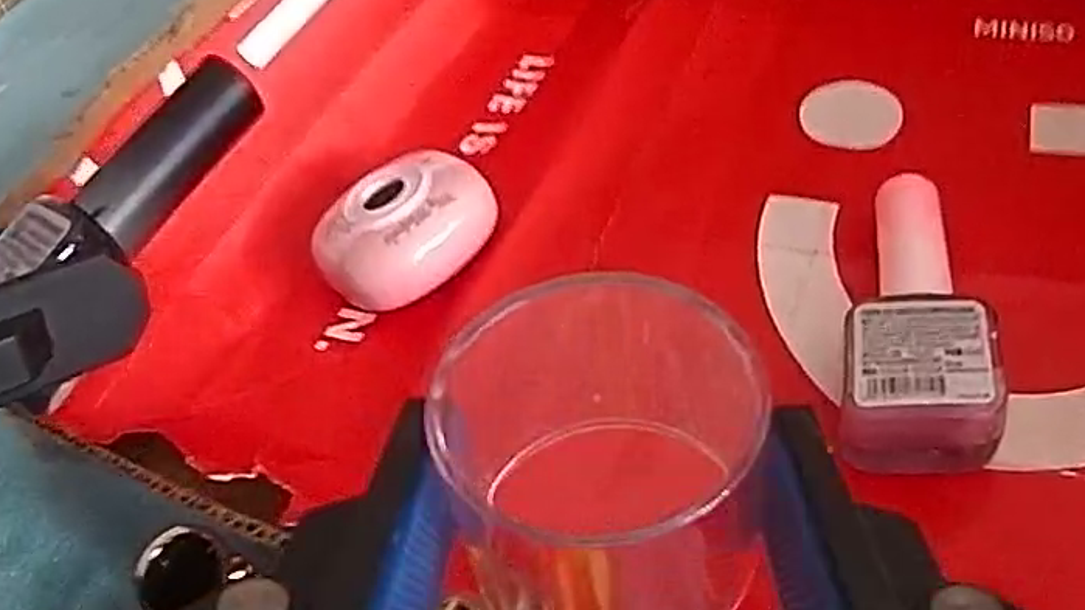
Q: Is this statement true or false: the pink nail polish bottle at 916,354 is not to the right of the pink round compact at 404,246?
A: false
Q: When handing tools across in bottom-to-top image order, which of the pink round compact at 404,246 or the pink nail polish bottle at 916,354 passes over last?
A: the pink round compact
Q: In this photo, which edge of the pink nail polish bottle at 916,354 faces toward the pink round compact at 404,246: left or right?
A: left
